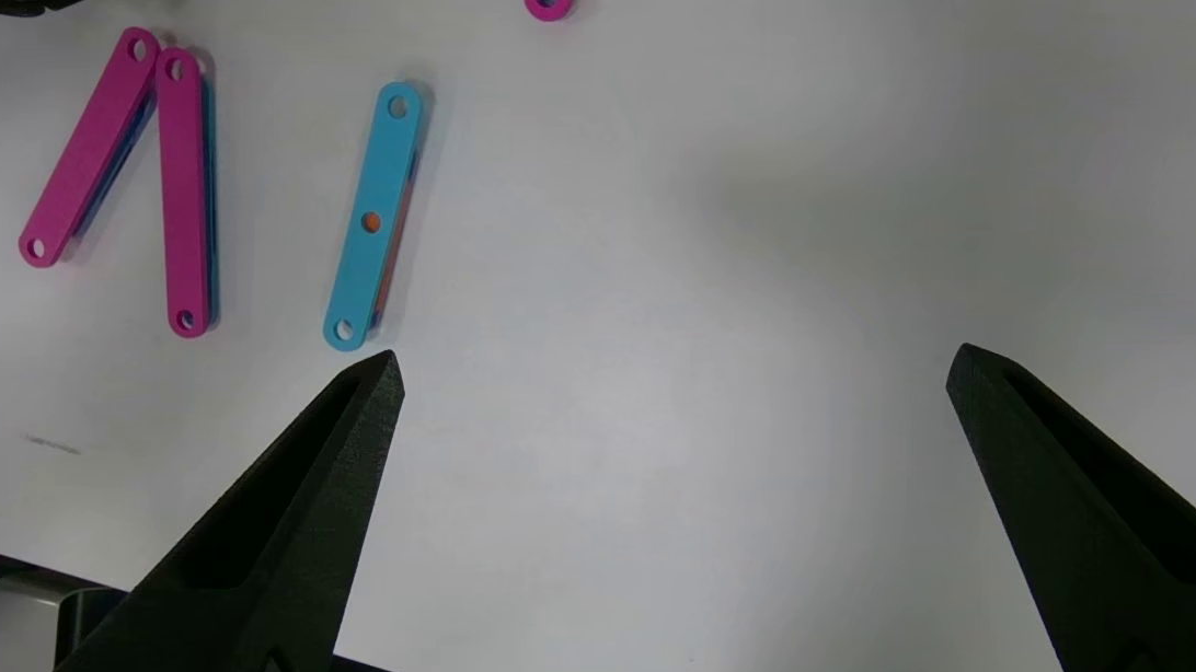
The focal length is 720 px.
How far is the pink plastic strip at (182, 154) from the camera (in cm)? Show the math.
Actual span ≈ 12.9 cm
Edges: (177, 48), (192, 336)
Apparent span = √((192 - 177)² + (336 - 48)²) = 288 px
Distance from the camera = focal length × actual span / apparent span = 720 × 12.9 / 288 = 32.2 cm
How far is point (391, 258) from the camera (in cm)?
32.8
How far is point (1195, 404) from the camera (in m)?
0.28
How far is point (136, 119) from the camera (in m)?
0.33
